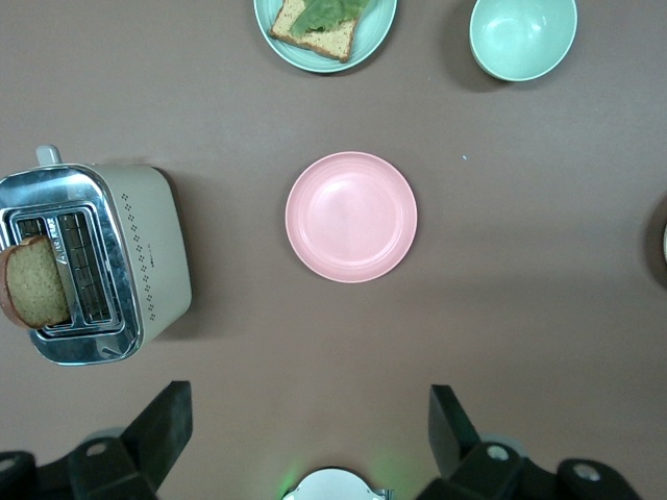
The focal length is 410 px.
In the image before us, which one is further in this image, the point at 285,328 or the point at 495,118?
the point at 285,328

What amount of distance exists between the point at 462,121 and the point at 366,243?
0.757 feet

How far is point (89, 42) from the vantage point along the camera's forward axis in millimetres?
604

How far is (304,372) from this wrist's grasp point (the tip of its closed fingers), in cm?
54.4

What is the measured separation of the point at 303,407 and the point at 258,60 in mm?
567

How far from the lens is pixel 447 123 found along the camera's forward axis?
1.961 feet

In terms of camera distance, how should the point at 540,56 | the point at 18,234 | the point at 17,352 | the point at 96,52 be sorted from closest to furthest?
1. the point at 18,234
2. the point at 540,56
3. the point at 96,52
4. the point at 17,352

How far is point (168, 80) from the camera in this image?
608 millimetres

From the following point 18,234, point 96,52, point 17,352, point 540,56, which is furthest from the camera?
point 17,352

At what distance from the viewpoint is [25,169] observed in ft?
2.123

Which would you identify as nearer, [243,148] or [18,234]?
[18,234]

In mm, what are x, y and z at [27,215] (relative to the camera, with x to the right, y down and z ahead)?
(-361, -46, 467)

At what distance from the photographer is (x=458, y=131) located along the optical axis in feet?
1.966

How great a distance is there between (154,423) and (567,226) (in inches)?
25.51

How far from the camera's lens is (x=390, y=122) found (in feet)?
1.976

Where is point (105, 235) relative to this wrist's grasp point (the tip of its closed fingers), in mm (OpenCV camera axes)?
(-264, -84, 313)

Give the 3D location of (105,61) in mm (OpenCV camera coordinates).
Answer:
(-351, -293, 608)

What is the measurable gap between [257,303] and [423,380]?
1.005ft

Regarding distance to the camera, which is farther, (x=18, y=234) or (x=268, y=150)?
(x=268, y=150)

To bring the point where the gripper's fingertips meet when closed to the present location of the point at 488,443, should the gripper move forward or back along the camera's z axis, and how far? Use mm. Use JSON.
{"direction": "back", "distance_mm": 53}

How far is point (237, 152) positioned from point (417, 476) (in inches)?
24.98

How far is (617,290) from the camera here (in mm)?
630

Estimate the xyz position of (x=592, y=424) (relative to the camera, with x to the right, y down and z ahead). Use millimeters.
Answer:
(431, 287, 675)

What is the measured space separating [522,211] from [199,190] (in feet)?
1.652

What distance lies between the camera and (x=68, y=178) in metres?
0.460

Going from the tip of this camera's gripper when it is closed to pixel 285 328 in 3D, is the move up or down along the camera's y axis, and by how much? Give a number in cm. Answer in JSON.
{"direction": "down", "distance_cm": 6.2}

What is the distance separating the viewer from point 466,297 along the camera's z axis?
0.647 m
